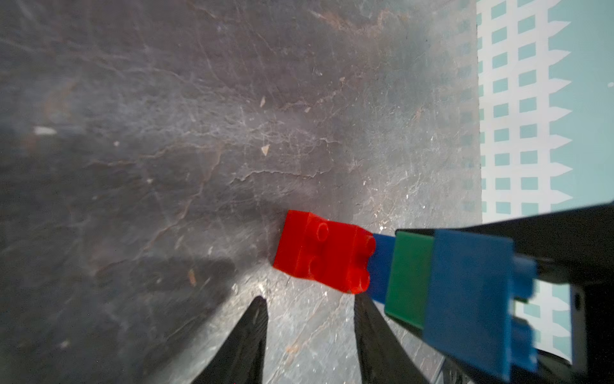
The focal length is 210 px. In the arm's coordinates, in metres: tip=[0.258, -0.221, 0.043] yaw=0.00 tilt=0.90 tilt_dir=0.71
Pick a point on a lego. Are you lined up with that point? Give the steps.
Lego: pixel (324, 253)
Spot straight below the gripper: (268, 288)
Offset right in the image ≈ 0.021 m
Offset up in the image ≈ 0.018 m
Image right, in the arm's axes = (cos(yaw), sin(yaw)) = (cos(0.00), sin(0.00)) = (1.000, 0.000)
Image up, in the arm's axes = (-sin(yaw), cos(yaw)) = (0.000, 1.000)
Move = offset right × image right + offset up × image up = 0.021 × (1.000, 0.000) + 0.018 × (0.000, 1.000) = (0.021, 0.018) m
Target = tip + move = (0.258, -0.221) + (0.021, 0.018) = (0.279, -0.203) m
Distance to move = √(0.021² + 0.018²) = 0.028 m
Lined up (within 0.02 m)? 0.028 ≥ 0.02, so no
